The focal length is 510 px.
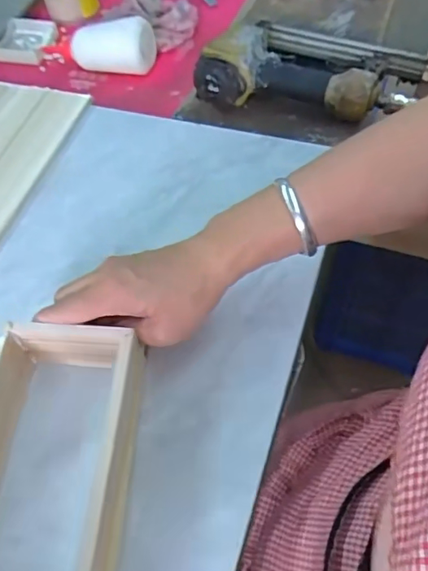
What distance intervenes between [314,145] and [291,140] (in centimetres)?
2.5

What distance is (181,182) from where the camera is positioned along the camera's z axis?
0.523 metres

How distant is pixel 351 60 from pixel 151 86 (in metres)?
0.244

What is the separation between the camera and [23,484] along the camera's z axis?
0.367 m

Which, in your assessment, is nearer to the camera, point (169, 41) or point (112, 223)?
point (112, 223)

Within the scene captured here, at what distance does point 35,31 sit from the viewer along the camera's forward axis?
28.49 inches

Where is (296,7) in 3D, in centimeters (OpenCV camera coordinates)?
(11.7, -39.5, 71.8)

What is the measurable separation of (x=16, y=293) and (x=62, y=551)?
8.95 inches

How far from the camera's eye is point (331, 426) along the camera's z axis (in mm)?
466

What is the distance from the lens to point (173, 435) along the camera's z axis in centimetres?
37.8

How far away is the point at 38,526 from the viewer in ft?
1.161

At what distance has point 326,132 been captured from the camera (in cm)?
55.9

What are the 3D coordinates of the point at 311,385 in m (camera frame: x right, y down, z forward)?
(0.209, 0.217, 1.100)

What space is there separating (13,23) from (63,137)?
0.941 ft

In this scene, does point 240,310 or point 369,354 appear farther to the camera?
point 369,354

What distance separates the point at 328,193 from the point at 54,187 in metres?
0.309

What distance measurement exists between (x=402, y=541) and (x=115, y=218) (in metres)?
0.395

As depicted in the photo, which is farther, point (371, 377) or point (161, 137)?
point (371, 377)

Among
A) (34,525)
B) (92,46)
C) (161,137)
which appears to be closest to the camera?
(34,525)

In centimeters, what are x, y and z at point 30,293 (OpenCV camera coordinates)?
(-17.1, 0.7, 46.9)

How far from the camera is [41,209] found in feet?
1.690

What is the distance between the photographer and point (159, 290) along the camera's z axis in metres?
0.347

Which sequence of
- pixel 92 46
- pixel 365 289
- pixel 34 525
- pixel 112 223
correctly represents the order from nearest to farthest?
pixel 34 525, pixel 112 223, pixel 92 46, pixel 365 289
